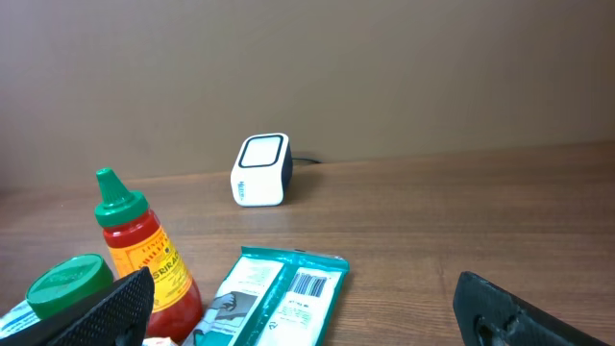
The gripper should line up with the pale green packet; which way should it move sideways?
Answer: left
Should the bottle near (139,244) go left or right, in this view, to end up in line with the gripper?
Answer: right
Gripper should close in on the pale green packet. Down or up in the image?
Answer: down
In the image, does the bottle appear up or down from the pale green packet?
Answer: up
